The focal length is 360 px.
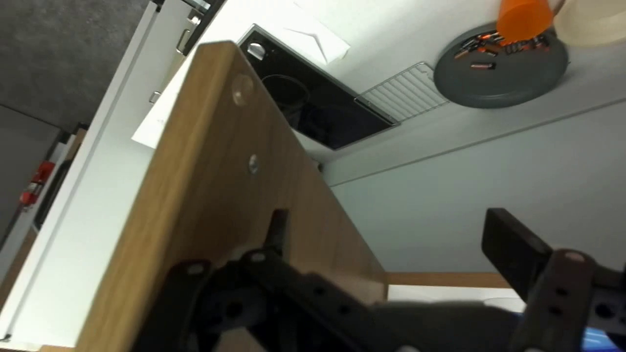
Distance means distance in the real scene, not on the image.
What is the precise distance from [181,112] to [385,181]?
101.4 cm

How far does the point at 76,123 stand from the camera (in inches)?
149.36

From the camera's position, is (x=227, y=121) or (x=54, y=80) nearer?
(x=227, y=121)

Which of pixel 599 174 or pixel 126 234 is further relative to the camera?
pixel 599 174

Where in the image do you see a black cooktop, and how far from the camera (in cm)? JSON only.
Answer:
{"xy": [337, 110], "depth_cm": 106.4}

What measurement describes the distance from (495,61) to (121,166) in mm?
1489

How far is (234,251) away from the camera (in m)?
0.139

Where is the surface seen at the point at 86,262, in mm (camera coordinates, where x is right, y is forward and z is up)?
(-888, 1398, -337)

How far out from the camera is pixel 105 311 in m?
0.098

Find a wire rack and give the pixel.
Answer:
(404,93)

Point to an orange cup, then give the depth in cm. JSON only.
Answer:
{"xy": [524, 20], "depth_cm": 60.8}

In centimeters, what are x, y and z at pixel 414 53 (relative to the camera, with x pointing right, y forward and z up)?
(22.4, 80.2, 27.5)

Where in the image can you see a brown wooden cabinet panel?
[293,186]

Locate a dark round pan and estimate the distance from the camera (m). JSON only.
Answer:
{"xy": [489, 93], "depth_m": 0.822}

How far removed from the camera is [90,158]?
1533 millimetres

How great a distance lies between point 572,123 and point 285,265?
835 mm

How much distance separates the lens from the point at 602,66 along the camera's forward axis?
0.721m

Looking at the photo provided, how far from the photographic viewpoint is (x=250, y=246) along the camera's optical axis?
149 millimetres

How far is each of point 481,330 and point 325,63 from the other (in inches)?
34.00

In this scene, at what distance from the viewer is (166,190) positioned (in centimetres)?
11.3

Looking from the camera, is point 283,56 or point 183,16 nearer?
point 283,56

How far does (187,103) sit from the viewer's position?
131mm
